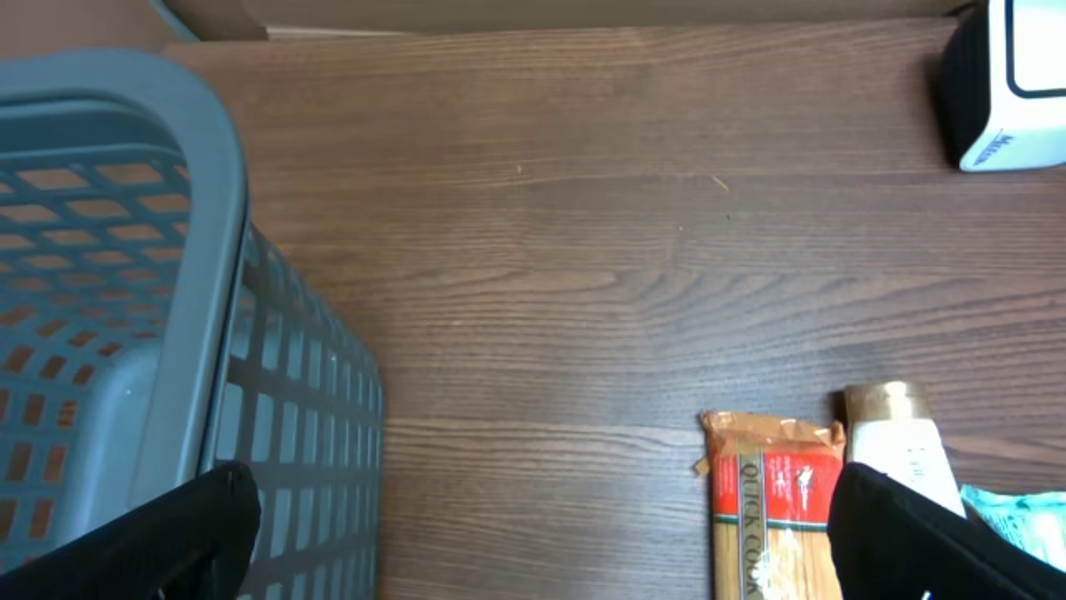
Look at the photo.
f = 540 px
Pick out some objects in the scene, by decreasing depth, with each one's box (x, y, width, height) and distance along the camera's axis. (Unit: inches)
1. blue plastic basket: [0, 50, 383, 550], 16.0 in
2. white tube: [844, 382, 122, 135], 13.5 in
3. teal plastic packet: [961, 485, 105, 87], 13.0 in

